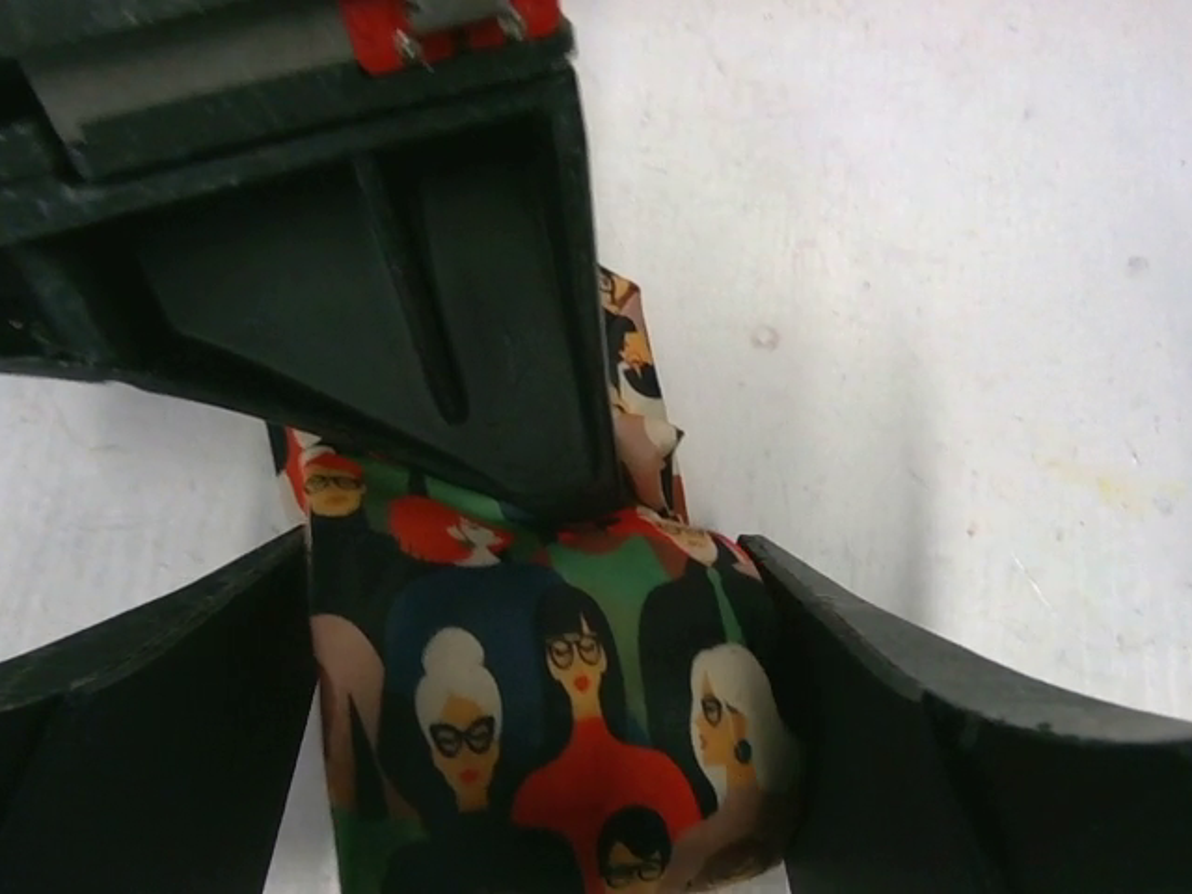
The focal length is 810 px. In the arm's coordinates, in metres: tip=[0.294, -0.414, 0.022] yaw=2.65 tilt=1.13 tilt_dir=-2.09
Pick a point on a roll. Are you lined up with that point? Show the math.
Roll: pixel (555, 727)
Going straight down, the gripper lands at: (530, 555)
Error right in the picture ≈ 0.003 m
Error up in the picture ≈ -0.027 m
Picture right, in the arm's axes = (cos(yaw), sin(yaw)) = (cos(2.65), sin(2.65)) = (-0.882, 0.472)
Picture up, in the arm's axes = (-sin(yaw), cos(yaw)) = (-0.472, -0.882)
Move = error right × picture right + error up × picture up = 0.003 × (-0.882, 0.472) + (-0.027) × (-0.472, -0.882) = (0.010, 0.025) m
Target = tip + move = (0.294, -0.414) + (0.010, 0.025) = (0.304, -0.389) m
Length of the move = √(0.010² + 0.025²) = 0.027 m
Lined up (within 0.02 m)? 0.027 ≥ 0.02, so no
